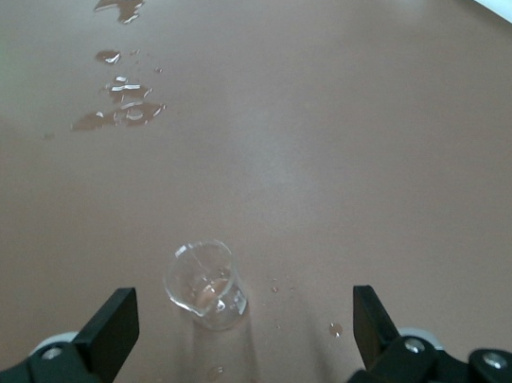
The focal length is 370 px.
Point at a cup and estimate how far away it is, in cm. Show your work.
Pixel: (203, 278)
Opposite edges: (190, 243), (217, 330)
Span in pixels = sqrt((217 - 190)**2 + (330 - 243)**2) = 91 px
Actual span ~ 8.2 cm
Depth = focal length * actual span / span in pixels = 370 * 8.2 / 91 = 33.3 cm
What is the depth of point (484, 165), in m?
0.35
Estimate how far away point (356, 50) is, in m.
0.50
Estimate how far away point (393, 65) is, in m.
0.47
